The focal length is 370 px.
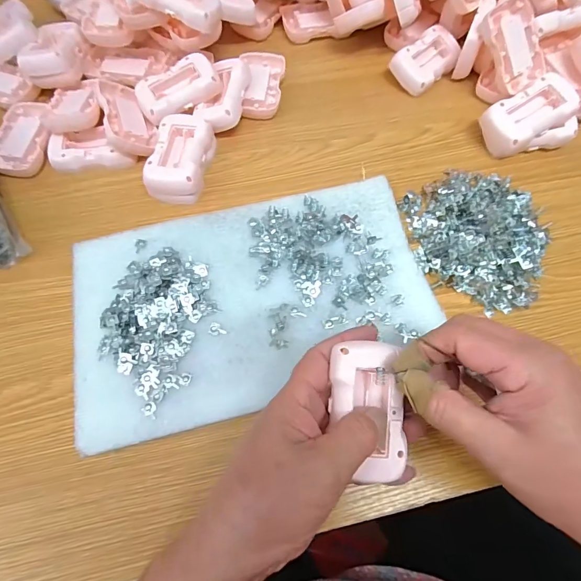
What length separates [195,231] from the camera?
348 millimetres

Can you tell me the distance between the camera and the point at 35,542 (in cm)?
26.0

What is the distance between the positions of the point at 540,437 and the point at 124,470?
27.3 centimetres

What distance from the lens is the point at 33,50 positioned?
38.8cm

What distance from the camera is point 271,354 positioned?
0.30 m

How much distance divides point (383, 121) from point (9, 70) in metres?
0.43

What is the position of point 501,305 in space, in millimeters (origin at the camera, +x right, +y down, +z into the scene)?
(188, 14, 329)

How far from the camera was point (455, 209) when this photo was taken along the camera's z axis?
35.6 cm

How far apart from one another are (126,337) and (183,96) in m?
0.26

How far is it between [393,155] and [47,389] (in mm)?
394

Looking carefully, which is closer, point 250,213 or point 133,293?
point 133,293

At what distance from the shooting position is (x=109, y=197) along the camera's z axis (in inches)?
14.73

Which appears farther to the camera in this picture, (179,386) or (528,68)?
(528,68)

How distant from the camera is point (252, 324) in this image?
311mm

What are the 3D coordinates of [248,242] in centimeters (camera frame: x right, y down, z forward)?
(-3.9, -4.5, 34.2)

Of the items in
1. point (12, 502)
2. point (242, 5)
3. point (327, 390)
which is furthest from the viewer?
point (242, 5)

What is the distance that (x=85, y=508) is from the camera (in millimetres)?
269

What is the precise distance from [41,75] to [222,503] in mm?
466

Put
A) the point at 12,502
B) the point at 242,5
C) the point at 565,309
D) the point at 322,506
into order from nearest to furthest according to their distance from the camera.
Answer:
the point at 322,506, the point at 12,502, the point at 565,309, the point at 242,5

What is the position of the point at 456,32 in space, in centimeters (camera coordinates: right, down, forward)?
(20.1, -31.1, 44.6)

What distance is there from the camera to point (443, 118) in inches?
16.45

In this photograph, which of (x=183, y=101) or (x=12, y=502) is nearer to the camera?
(x=12, y=502)

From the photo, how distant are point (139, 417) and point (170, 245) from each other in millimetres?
151
